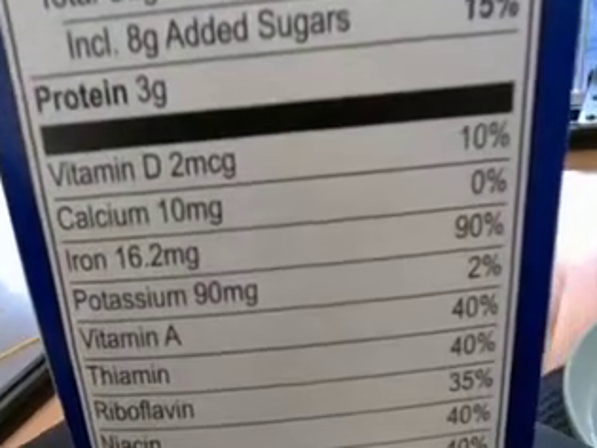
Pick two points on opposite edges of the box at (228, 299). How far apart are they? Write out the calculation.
Physical span ≈ 5.2 cm
Edges: (33, 299), (548, 299)
Apparent span = 548 − 33 = 515 px
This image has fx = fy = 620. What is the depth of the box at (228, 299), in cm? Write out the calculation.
Depth = focal length × physical span ÷ apparent span = 620 × 5.2 ÷ 515 = 6.3 cm
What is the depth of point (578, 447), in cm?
8.0
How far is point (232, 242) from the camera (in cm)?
5.9
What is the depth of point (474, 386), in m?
0.064
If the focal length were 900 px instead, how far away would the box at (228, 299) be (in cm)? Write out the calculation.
Depth = focal length × physical span ÷ apparent span = 900 × 5.2 ÷ 515 = 9.1 cm
